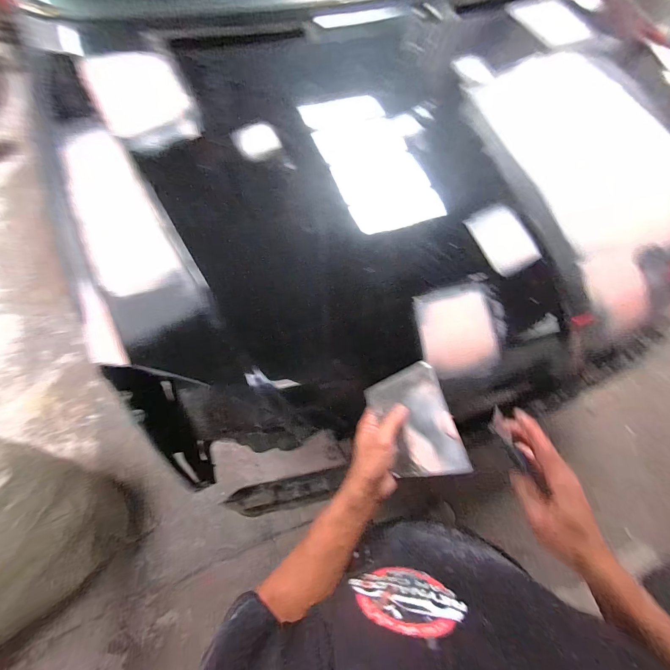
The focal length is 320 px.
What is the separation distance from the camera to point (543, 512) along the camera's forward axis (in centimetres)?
33.1

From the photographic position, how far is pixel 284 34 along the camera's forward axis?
26.93 inches

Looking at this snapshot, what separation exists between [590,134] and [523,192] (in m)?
0.329

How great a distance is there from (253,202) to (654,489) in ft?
6.433

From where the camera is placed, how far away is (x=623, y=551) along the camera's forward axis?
1.333 m

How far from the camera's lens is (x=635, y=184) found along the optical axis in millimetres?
657

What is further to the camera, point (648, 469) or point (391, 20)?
point (648, 469)

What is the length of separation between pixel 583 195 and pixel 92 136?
100.8 cm

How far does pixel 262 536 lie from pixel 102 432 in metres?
0.782

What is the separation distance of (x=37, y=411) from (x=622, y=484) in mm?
2756

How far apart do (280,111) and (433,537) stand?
0.702 meters

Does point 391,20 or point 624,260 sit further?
point 391,20

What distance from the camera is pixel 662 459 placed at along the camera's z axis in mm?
1391

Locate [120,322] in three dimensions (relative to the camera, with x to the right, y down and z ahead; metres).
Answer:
(-0.328, -0.020, 0.489)

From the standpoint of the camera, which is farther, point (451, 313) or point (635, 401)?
point (635, 401)

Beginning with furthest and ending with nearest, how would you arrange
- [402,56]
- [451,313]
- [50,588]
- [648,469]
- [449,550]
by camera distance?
[648,469] → [50,588] → [402,56] → [451,313] → [449,550]

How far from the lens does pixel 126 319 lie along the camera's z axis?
0.484 m

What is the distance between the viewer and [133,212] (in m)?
0.547

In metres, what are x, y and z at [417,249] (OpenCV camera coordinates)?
(0.132, -0.137, 0.511)

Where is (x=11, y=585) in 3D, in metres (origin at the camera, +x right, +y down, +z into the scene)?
(-0.981, 0.759, 0.969)

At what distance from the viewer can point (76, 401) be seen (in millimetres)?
1481

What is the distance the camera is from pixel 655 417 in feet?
4.640

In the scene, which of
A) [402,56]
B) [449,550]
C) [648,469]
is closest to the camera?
[449,550]
